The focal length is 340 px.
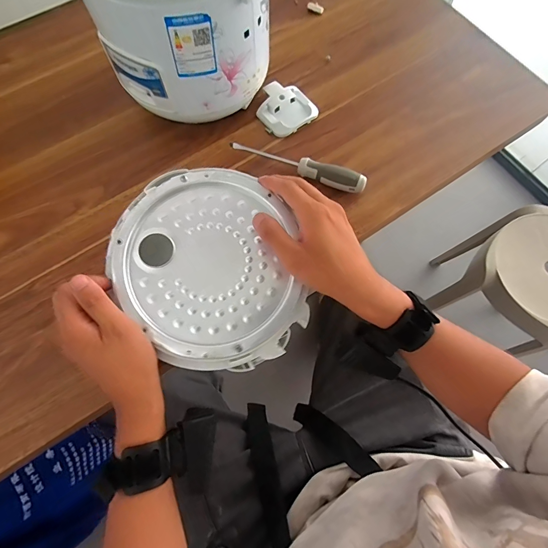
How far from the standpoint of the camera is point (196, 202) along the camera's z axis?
0.345 meters

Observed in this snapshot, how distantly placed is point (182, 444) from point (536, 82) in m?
0.678

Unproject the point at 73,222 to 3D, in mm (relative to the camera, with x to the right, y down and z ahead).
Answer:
(-255, -66, 430)

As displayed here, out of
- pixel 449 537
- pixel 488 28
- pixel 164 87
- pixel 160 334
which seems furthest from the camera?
pixel 488 28

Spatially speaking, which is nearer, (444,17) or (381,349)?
(381,349)

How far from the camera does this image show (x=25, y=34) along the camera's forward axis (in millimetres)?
531

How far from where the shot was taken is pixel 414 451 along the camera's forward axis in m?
0.458

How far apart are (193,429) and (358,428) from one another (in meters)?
0.276

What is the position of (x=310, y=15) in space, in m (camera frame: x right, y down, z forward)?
(0.061, -0.426, 0.560)

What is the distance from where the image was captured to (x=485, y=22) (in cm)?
137.5

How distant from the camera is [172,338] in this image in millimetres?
317

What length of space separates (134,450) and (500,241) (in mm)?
761

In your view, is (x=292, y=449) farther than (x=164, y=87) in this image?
Yes

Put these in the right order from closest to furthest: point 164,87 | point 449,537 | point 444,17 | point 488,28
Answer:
point 449,537 → point 164,87 → point 444,17 → point 488,28

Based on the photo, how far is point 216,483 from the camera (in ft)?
1.597

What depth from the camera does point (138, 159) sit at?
467 mm

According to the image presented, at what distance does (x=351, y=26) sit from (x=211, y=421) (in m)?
0.629

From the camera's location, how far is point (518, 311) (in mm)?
693

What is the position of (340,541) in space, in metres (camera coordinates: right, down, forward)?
(0.060, 0.240, 0.304)

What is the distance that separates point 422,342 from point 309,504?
0.889ft

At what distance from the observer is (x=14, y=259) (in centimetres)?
41.4

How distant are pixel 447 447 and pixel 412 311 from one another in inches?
11.05

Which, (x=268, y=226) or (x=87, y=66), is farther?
(x=87, y=66)
